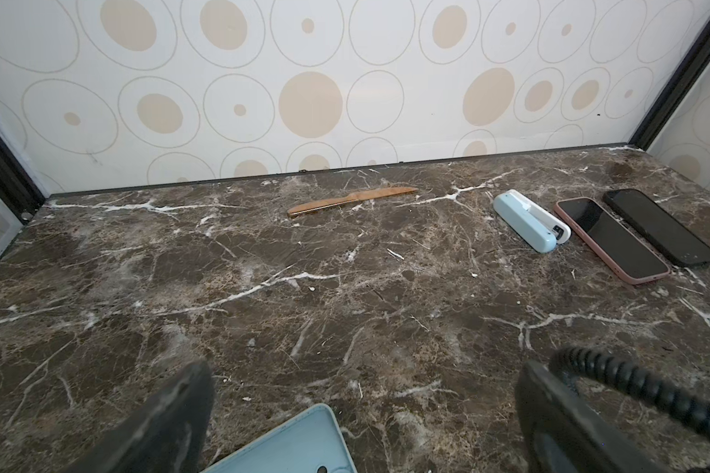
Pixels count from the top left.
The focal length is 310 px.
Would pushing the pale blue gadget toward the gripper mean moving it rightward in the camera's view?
No.
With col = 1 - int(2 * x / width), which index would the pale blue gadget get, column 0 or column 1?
Column 0.
